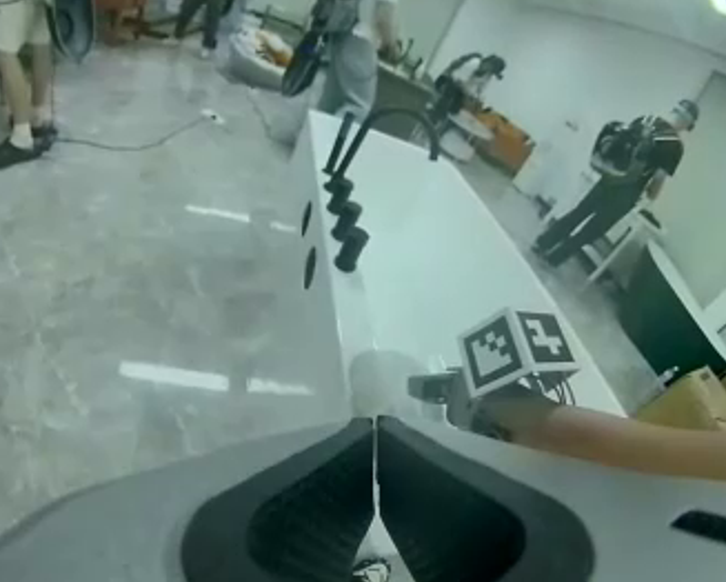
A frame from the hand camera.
Operator: Give me the range from the camera to pixel (232, 116). Roughly is fine.
Robot: 2.2 m
Operator: Which object has the greater depth, pixel (602, 258) or pixel (642, 360)?
Robot: pixel (602, 258)
Operator: What's the camera depth reading for pixel (462, 96)? Roughly is fine.
Robot: 3.5 m
